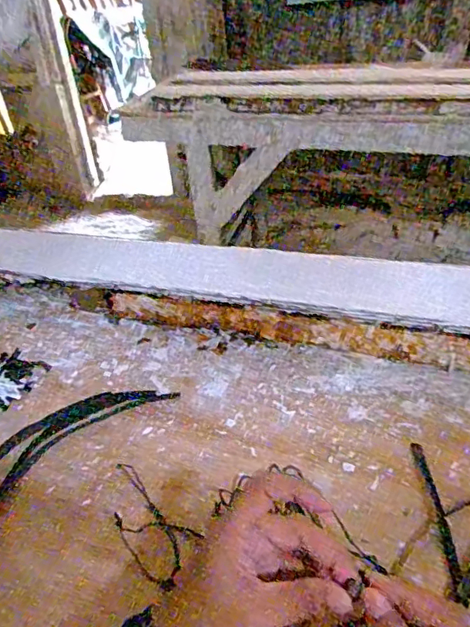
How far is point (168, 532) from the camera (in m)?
0.439
